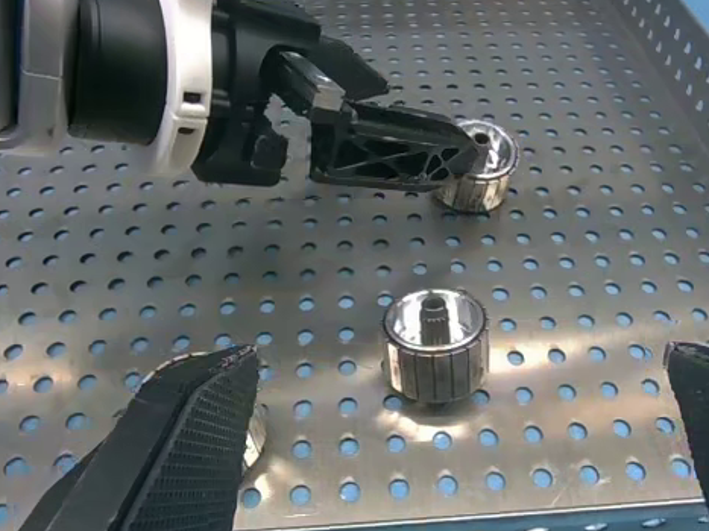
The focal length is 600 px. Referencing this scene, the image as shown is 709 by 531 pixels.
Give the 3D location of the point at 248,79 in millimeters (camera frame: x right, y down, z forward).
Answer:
(-34, -60, 199)

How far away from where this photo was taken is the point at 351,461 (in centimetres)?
19.1

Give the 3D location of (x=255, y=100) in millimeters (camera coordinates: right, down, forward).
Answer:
(-32, -54, 204)

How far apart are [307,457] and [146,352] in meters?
0.076

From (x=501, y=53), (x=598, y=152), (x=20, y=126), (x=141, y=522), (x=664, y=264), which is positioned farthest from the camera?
(x=501, y=53)

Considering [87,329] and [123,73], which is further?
[87,329]

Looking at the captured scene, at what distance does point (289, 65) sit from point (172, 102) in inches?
1.63

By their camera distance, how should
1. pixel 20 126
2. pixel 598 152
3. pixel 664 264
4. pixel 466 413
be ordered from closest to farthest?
pixel 20 126 → pixel 466 413 → pixel 664 264 → pixel 598 152

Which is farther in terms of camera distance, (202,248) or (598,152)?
(598,152)

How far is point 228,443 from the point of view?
0.290 ft

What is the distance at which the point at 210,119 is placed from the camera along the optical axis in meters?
0.199

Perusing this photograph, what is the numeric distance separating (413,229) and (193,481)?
0.203 m

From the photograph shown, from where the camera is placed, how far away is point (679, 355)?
0.315 ft

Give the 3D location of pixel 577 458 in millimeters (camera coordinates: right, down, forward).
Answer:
(73, 64, 189)

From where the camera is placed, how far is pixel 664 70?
0.349 meters

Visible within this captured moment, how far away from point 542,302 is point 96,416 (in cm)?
17.1

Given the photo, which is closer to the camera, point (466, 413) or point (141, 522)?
point (141, 522)

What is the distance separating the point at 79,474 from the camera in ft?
0.219

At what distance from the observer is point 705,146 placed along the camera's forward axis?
303 mm

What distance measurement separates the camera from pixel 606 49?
14.90 inches

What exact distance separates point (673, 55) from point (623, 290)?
18.1cm

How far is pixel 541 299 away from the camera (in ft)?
0.780

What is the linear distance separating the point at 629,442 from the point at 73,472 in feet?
0.590
